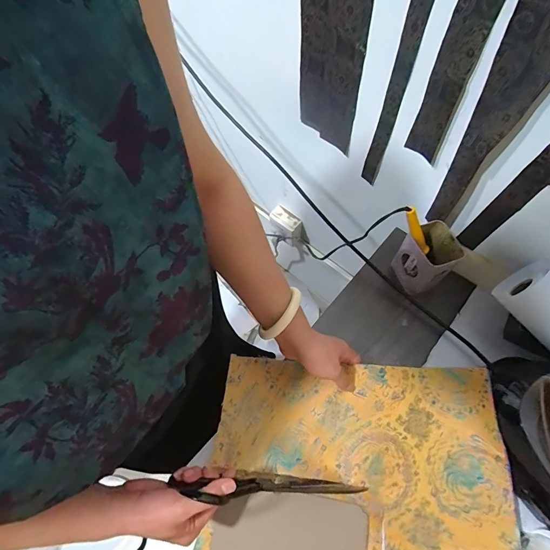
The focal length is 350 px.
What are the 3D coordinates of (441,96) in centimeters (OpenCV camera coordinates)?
(20.4, -21.9, 42.9)

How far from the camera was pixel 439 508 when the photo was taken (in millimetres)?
471

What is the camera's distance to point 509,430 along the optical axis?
470 millimetres

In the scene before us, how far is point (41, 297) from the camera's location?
18.6 centimetres

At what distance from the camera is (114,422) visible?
0.957ft

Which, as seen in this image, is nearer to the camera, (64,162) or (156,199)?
(64,162)

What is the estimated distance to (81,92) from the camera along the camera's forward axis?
0.169 meters

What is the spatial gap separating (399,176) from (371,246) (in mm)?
213

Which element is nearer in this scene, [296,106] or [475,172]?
[475,172]

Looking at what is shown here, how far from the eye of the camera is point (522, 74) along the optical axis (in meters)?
0.364

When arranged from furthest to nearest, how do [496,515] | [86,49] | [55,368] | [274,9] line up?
[274,9] > [496,515] > [55,368] > [86,49]

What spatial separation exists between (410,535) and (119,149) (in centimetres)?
55.6

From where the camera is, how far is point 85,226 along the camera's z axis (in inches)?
7.62

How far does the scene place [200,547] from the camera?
1.545ft

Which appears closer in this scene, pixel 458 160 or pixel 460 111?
pixel 460 111

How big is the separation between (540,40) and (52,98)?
16.45 inches

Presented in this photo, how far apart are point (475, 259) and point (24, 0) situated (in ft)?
2.040

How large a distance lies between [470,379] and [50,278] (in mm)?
524

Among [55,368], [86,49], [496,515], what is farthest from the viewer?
[496,515]

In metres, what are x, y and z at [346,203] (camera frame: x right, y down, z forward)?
(0.147, -0.147, 0.725)

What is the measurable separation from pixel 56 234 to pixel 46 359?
0.284ft

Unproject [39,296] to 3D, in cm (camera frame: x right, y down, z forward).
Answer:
(-12.4, 1.2, 18.4)

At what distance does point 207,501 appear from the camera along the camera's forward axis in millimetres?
376
